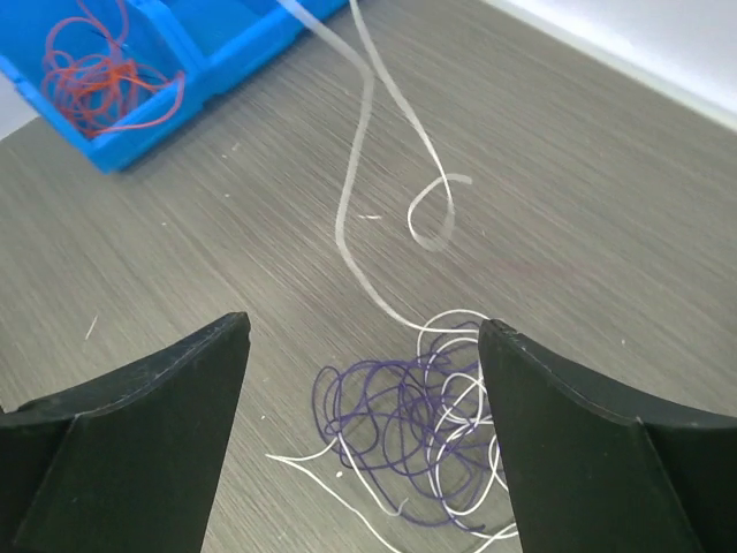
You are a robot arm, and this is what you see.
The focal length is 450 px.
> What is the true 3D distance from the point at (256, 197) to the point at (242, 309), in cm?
12.7
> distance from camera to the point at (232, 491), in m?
0.359
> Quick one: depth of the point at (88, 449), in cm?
6.6
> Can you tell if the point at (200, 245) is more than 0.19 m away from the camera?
Yes
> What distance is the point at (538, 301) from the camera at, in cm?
39.9
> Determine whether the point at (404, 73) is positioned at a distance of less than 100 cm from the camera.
Yes
